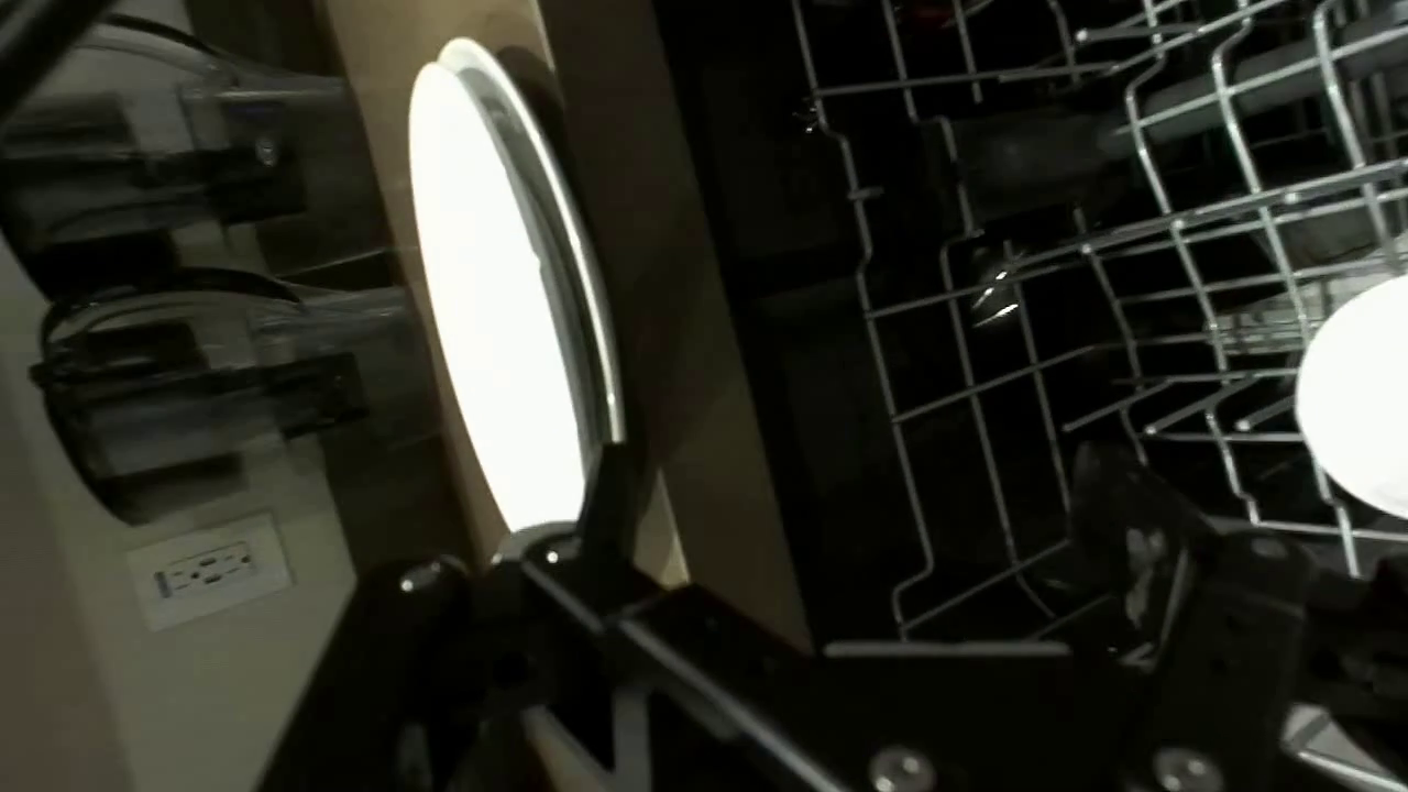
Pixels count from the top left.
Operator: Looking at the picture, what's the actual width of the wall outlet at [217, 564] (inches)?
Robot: 3.1in
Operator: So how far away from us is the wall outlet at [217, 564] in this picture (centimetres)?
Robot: 76.5cm
